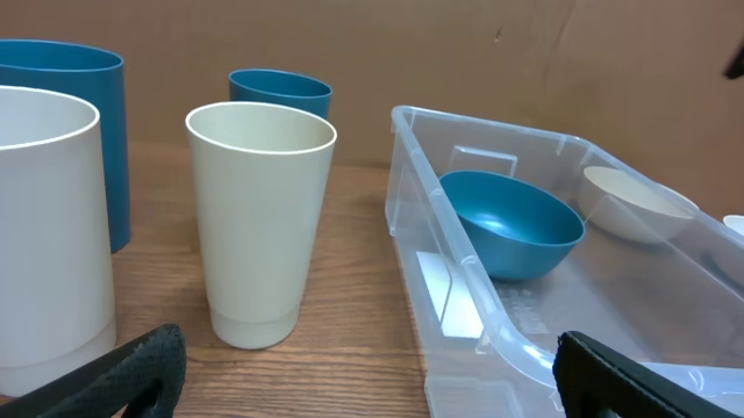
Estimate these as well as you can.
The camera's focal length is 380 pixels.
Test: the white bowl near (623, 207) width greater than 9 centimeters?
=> No
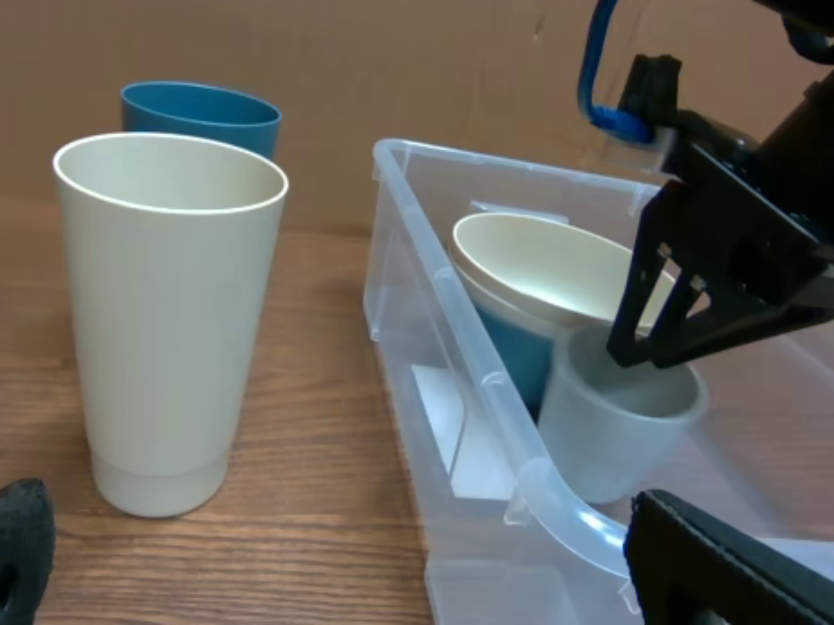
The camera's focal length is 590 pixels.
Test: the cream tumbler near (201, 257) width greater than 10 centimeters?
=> No
